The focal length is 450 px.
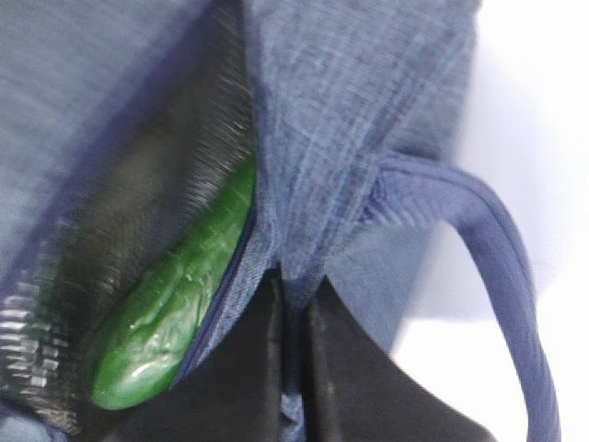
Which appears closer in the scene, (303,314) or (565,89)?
(303,314)

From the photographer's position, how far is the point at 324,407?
6.4 centimetres

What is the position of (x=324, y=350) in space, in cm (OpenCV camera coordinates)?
(0.5, 2.6, 8.1)

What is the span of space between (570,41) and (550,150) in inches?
1.41

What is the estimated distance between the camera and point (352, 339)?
84mm

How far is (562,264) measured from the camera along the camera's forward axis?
153mm

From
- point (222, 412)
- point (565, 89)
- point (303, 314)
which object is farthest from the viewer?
point (565, 89)

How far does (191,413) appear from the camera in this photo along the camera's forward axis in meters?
0.061

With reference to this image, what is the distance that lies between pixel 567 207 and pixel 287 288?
0.106 metres

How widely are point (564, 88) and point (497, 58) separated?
0.093 ft

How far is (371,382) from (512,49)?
145 mm

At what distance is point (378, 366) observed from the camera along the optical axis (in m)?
0.075

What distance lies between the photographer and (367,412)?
0.061 metres

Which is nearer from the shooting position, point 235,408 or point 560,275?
point 235,408

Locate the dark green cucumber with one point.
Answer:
[175,313]

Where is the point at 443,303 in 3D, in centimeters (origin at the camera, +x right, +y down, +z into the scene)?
(6.0, 4.0, 18.5)

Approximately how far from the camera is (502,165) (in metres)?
0.171

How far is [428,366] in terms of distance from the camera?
0.197 m
